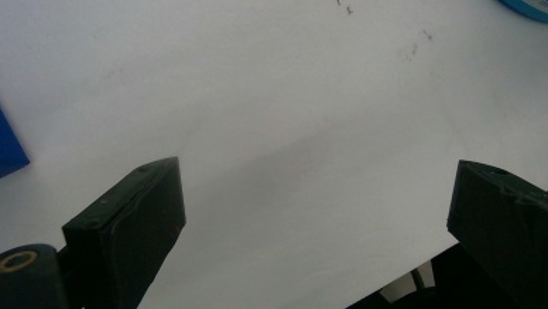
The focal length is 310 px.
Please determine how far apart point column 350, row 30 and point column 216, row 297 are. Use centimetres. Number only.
16.7
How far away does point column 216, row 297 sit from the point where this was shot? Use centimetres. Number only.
16.4
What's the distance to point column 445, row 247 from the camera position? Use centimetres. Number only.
18.2
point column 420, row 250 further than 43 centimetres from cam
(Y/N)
N
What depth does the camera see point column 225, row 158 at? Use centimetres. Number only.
16.6
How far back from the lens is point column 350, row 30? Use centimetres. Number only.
17.6
